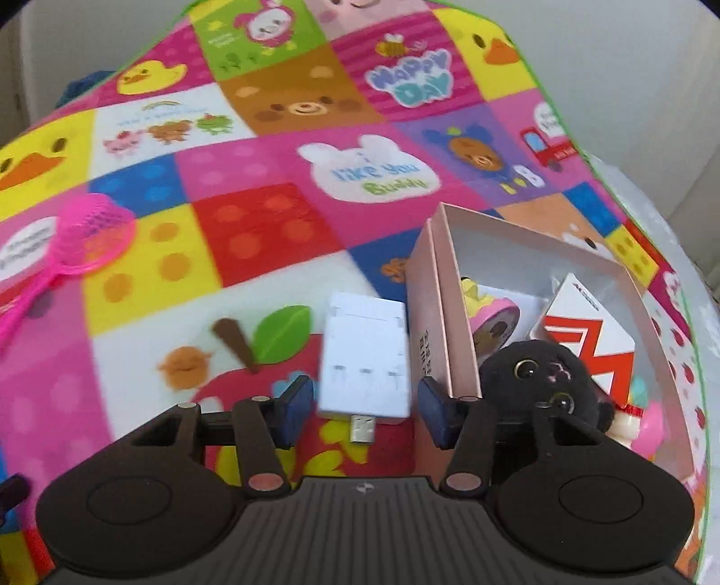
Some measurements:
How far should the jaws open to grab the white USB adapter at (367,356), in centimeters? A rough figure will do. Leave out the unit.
5
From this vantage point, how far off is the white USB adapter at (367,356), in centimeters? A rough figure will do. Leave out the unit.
18
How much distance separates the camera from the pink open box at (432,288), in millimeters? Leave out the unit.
180
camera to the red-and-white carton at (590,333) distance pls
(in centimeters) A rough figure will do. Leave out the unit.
18
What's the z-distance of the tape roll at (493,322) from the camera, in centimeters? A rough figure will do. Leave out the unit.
18
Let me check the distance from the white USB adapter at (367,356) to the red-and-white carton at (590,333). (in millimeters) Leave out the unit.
147
